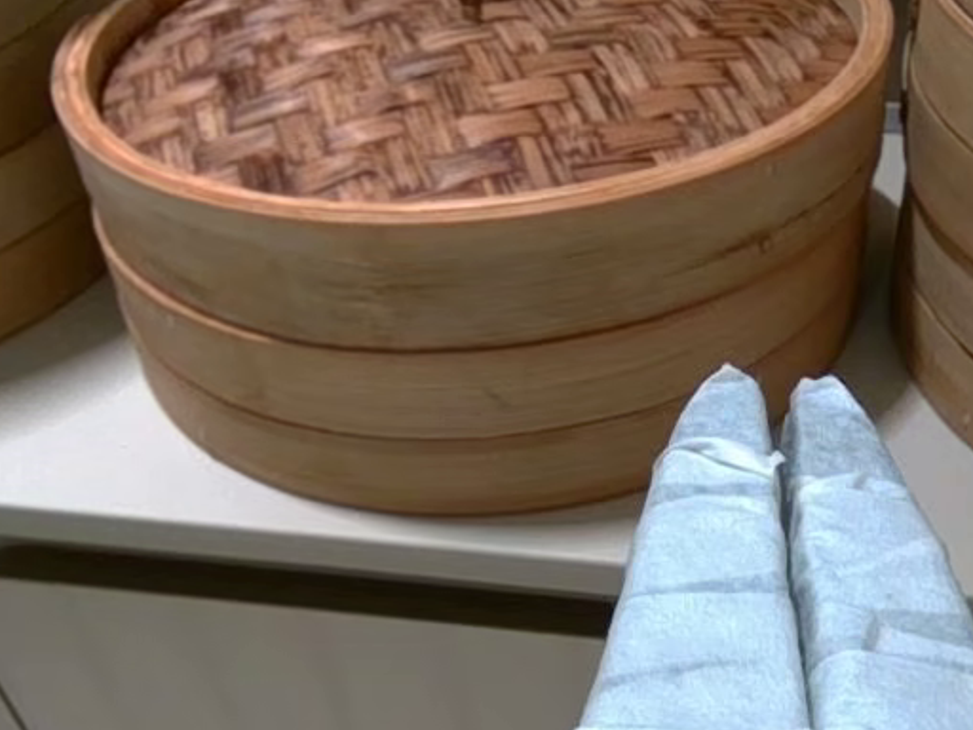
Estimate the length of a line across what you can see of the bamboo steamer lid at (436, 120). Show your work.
Physical size ≈ 23.7 cm
Edges: (72, 137), (881, 100)
Apparent size = sqrt((881 - 72)^2 + (137 - 100)^2) = 810 px
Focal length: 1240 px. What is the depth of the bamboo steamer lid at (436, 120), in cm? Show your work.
Depth = focal length * physical size / apparent size = 1240 * 23.7 / 810 = 36.3 cm
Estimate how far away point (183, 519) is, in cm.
40.3
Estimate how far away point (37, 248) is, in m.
0.470
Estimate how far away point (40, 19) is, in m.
0.450
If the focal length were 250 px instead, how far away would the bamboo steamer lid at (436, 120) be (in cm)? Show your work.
Depth = focal length * physical size / apparent size = 250 * 23.7 / 810 = 7.3 cm
